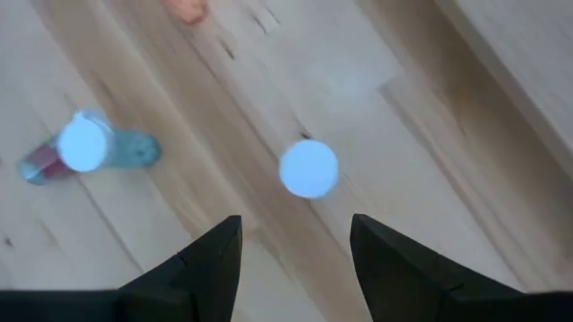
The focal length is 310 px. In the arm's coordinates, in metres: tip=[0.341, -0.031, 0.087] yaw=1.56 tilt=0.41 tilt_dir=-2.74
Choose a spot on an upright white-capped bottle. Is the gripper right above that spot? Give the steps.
Upright white-capped bottle: at (308, 169)
Going straight down, the gripper lands at: (310, 206)
Gap right in the image ≈ 0.003 m
Gap up in the image ≈ 0.022 m
Image right, in the arm's axes = (cos(yaw), sin(yaw)) = (cos(1.56), sin(1.56)) = (0.011, 1.000)
Image up, in the arm's axes = (-sin(yaw), cos(yaw)) = (-1.000, 0.011)
Move = gap right * image right + gap up * image up = 0.003 * (0.011, 1.000) + 0.022 * (-1.000, 0.011) = (-0.022, 0.003) m
Target = tip + move = (0.341, -0.031) + (-0.022, 0.003) = (0.319, -0.028) m
Length of the move = sqrt((-0.022)^2 + 0.003^2) = 0.022 m
Lined up (within 0.02 m)? 0.022 >= 0.02, so no
